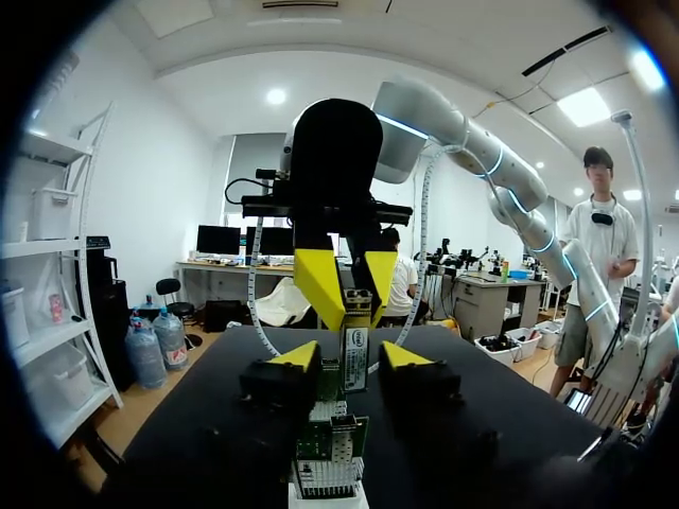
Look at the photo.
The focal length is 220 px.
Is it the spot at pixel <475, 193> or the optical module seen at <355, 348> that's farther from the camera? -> the spot at pixel <475, 193>
